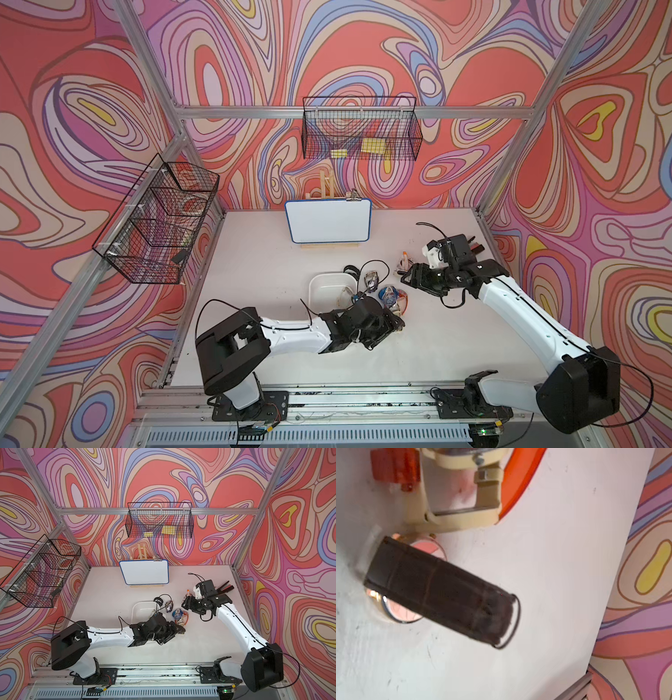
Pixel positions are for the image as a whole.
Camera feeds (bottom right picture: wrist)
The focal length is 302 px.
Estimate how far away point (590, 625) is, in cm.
45.1
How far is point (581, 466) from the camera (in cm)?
26.6
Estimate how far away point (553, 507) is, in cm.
24.5
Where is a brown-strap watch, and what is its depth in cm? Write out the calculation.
Location: (438, 592)
Opposite edges: (431, 620), (456, 566)
Size in pixels = √((456 − 431)² + (620 − 566)²) = 60 px
Actual size ≈ 1.9 cm
Distance from the camera = focal length × actual size ÷ size in pixels = 302 × 1.9 ÷ 60 = 9.6 cm
